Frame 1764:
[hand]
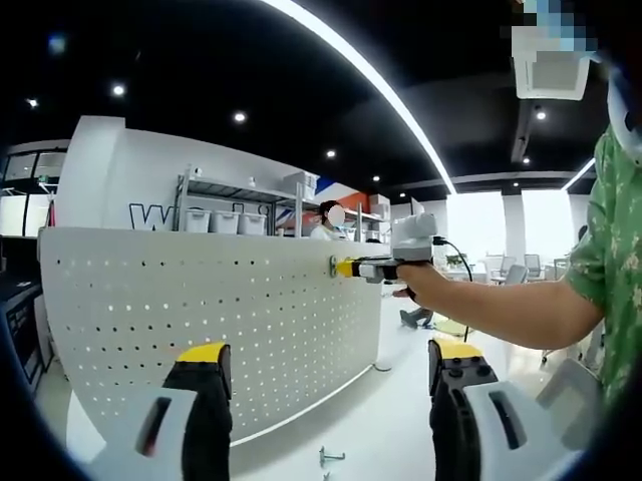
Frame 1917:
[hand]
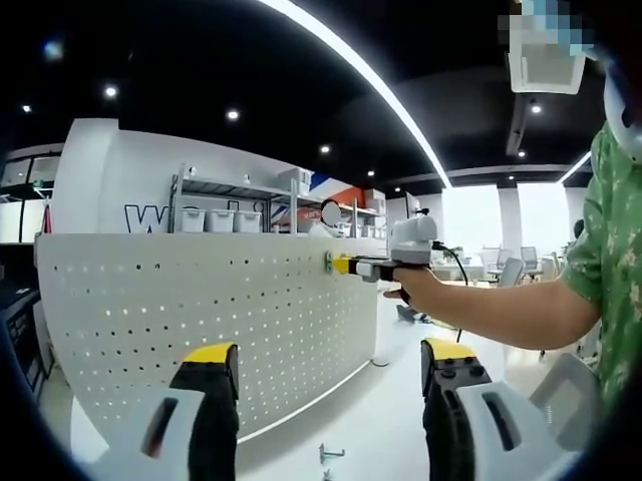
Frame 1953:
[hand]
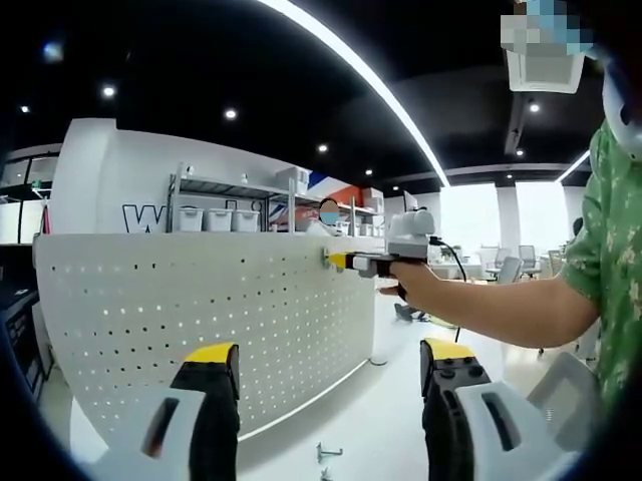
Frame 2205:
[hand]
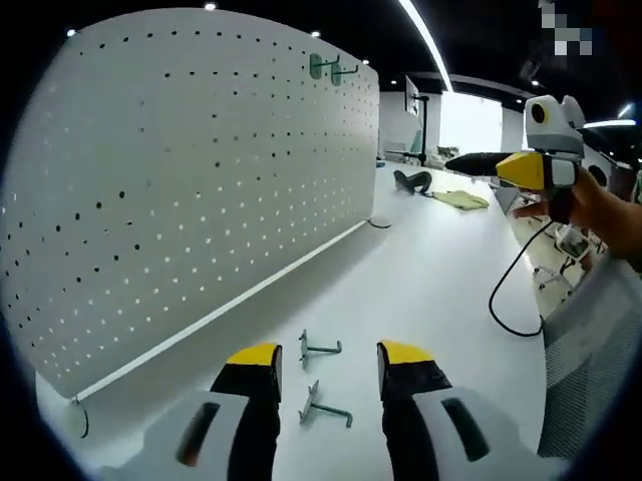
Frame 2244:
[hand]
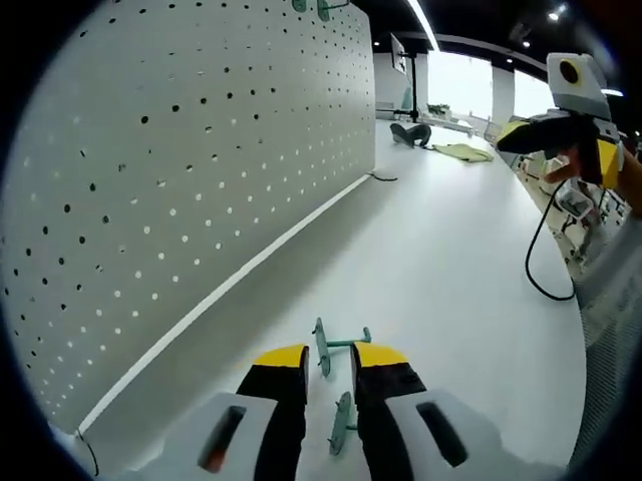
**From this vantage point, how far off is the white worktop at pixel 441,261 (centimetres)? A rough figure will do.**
21 cm

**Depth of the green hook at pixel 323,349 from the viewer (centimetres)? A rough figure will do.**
13 cm

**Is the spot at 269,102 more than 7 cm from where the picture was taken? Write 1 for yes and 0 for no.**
1

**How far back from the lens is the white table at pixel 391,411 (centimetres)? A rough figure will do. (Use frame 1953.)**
33 cm

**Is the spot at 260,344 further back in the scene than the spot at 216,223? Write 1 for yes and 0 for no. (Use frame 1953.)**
0

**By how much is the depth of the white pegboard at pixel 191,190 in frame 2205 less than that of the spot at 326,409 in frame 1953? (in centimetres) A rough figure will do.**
19 cm

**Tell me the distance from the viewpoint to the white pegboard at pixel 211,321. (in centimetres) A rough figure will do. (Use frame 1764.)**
24 cm

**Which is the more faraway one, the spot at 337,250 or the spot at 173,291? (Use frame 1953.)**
the spot at 337,250

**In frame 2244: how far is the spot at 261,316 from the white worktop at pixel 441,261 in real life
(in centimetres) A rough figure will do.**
20 cm

